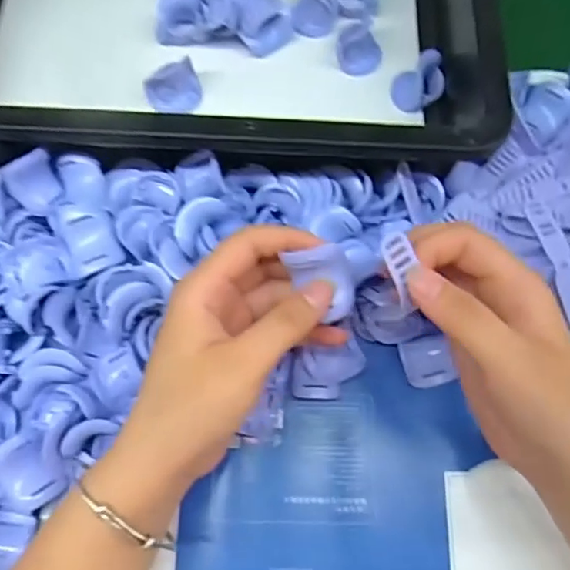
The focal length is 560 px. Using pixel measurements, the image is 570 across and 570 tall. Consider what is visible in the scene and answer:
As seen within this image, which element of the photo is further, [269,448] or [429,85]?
[429,85]

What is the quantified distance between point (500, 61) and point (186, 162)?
0.191 meters

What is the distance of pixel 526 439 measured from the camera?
0.252 m

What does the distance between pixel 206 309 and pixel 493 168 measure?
0.747 feet

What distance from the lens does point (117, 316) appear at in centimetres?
30.9

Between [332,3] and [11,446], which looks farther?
[332,3]

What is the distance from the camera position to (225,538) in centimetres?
32.4

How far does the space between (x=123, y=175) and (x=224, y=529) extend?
0.219m

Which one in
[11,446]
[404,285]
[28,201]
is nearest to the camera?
[404,285]

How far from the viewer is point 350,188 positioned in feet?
1.134

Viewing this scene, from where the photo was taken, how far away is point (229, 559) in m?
0.322

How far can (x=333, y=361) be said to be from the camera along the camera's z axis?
0.327 m

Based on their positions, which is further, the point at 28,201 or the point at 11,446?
the point at 28,201

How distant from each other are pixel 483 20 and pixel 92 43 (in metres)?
0.290

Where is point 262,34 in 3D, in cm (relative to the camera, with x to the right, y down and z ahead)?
(-1.6, -17.5, 39.0)

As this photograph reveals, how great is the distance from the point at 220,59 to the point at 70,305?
0.701ft

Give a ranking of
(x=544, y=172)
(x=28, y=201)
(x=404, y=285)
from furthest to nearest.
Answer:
(x=544, y=172), (x=28, y=201), (x=404, y=285)

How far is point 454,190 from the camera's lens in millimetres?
362

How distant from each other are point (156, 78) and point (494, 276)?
256mm

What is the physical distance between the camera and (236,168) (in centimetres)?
34.8

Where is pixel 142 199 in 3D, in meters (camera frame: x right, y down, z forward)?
(-0.087, -0.052, 0.339)

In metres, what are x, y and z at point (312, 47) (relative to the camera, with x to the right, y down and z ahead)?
(0.020, -0.175, 0.411)

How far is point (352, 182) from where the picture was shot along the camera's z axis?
346 millimetres
